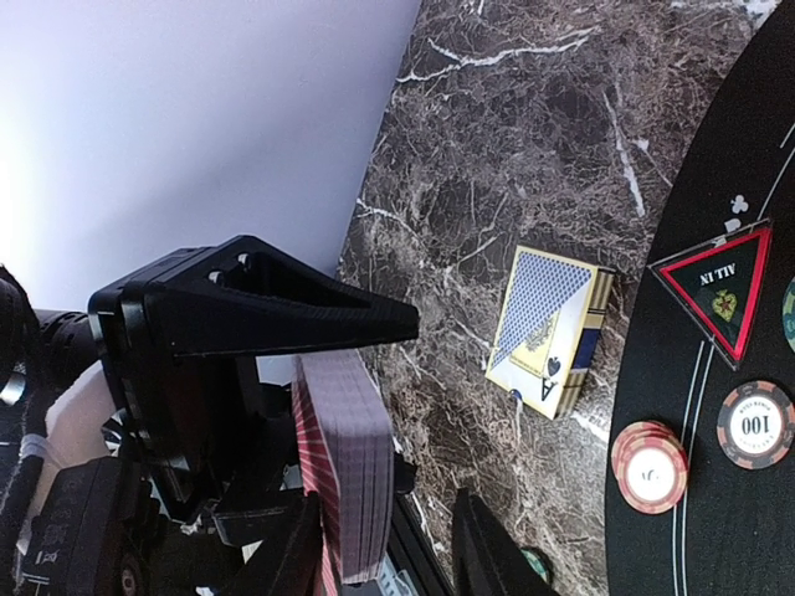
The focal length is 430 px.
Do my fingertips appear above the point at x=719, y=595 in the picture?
Yes
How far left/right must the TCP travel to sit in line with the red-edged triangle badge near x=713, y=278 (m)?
Right by 0.15 m
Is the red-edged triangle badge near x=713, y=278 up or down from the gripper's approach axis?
Up
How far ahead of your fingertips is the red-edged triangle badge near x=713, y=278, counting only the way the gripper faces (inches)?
3 in
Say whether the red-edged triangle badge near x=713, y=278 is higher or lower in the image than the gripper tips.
Higher
